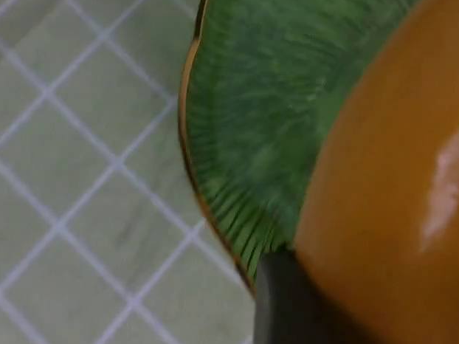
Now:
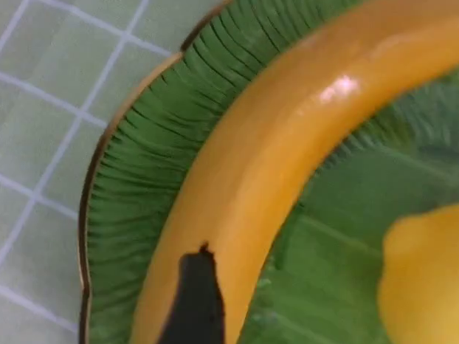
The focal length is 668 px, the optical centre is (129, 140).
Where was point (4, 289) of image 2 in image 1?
[115, 43]
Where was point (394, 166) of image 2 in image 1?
hidden
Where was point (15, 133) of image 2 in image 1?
out of view
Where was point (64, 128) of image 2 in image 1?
out of view
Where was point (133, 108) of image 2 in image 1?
out of view
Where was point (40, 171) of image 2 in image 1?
out of view
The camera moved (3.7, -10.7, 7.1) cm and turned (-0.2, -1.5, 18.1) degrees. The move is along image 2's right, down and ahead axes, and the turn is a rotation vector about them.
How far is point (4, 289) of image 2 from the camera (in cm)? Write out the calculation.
In image 1: (115, 43)
Lens distortion: small
Without the rotation = (115, 43) rotated by (0.2, 1.5, -18.1) degrees = (102, 47)
Parallax in y = 47 - 289 = -242 px
Pixels from centre = 47 - 140 = -93 px
Depth = (focal length * move down - pixels from centre * move ahead) / parallax = (668 * (-10.7) - (-93) * 7.1) / (-242) = (-7147.6 - (-660.3)) / (-242) = -6487.3 / (-242) = 26.8 cm
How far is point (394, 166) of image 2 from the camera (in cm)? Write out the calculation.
In image 1: hidden, so can't triangulate
Depth ≈ 26.6 cm
